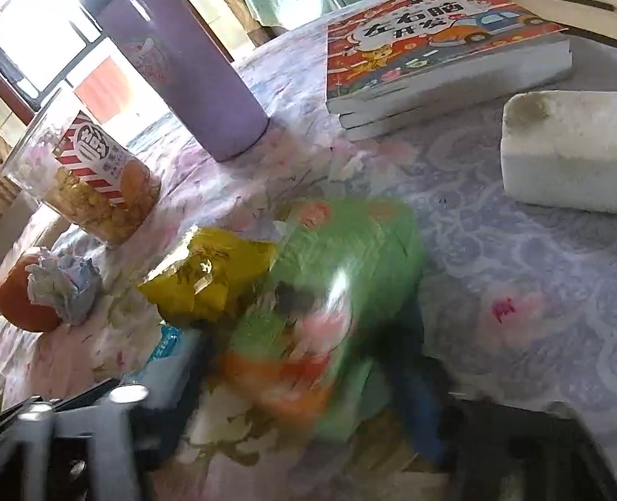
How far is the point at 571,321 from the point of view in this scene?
8.1cm

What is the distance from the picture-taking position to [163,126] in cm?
41.6

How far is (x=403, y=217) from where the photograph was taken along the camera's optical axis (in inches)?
4.19

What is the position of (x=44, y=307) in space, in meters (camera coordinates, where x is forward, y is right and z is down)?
(0.252, -0.249, 0.057)

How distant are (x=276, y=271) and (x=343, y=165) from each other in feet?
0.29

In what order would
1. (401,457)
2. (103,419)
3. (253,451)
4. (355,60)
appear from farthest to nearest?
(355,60) → (253,451) → (401,457) → (103,419)

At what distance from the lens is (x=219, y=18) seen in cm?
171.5

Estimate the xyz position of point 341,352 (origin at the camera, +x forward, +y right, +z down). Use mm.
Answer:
(85, 8, 26)

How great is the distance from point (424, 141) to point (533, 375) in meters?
0.12

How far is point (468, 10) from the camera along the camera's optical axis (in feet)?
0.54

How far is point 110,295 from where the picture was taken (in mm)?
228

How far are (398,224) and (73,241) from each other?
400 mm

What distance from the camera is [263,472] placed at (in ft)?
0.33

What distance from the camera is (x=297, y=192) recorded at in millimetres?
183

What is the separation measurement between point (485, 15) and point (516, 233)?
5.85 inches

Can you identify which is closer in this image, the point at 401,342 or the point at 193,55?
the point at 401,342

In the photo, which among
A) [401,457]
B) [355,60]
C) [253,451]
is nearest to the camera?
[401,457]

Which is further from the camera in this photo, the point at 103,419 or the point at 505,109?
the point at 505,109

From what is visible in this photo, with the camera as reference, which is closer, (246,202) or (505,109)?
(505,109)

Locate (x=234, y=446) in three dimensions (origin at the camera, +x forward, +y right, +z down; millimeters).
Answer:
(112, -27, 74)

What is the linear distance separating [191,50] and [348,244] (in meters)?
0.19

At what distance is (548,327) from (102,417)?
0.12 metres

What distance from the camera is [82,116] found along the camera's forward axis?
0.23 metres
